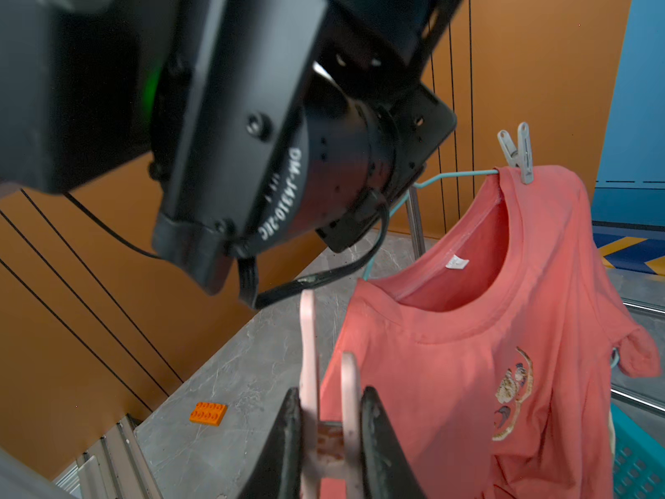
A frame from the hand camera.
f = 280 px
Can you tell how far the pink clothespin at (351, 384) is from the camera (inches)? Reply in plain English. Somewhere near 3.2in.
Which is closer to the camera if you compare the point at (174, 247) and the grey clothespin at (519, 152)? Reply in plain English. the point at (174, 247)
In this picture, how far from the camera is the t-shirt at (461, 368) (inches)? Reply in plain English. It's about 7.2in away.
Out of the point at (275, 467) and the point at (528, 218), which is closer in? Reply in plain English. The point at (275, 467) is in front.
